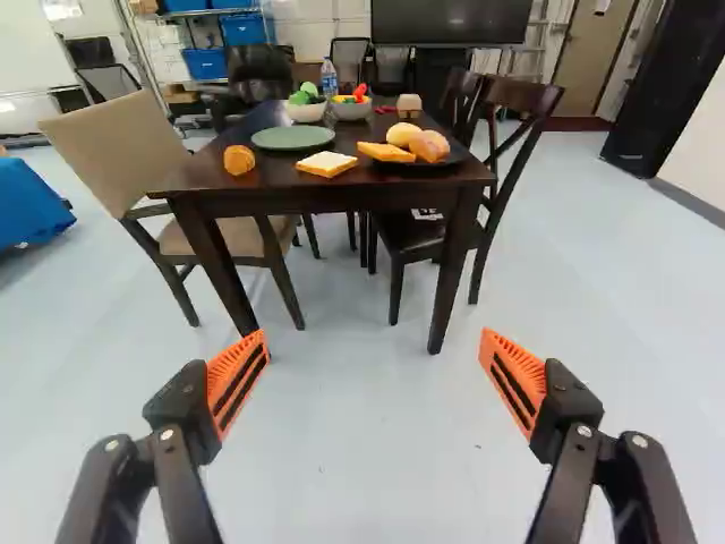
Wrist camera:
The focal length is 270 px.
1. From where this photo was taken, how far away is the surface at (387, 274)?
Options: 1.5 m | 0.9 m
1.5 m
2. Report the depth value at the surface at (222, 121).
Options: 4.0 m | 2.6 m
2.6 m
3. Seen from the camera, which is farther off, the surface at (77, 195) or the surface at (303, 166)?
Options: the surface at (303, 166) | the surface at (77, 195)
the surface at (77, 195)
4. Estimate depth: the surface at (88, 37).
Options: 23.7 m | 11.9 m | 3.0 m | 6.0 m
3.0 m
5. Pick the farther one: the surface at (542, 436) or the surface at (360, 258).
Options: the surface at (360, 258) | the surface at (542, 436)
the surface at (360, 258)
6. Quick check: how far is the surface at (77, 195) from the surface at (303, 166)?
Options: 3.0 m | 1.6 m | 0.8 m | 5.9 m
3.0 m
